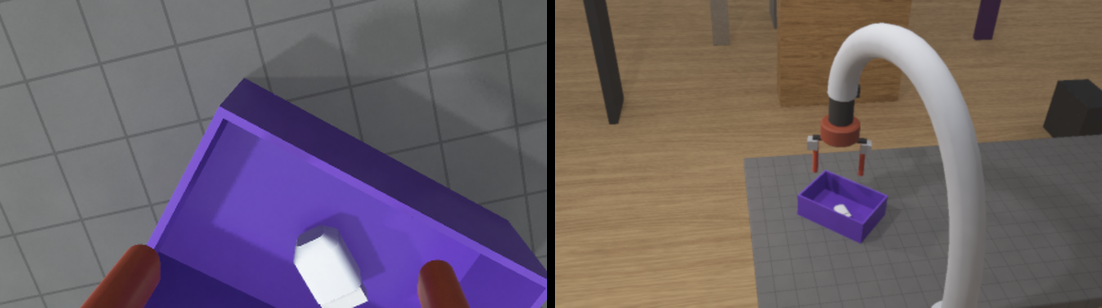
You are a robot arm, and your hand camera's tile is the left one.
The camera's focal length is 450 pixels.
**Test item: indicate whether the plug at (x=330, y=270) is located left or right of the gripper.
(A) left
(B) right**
B

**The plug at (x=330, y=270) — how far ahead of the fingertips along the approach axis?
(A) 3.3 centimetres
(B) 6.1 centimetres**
B

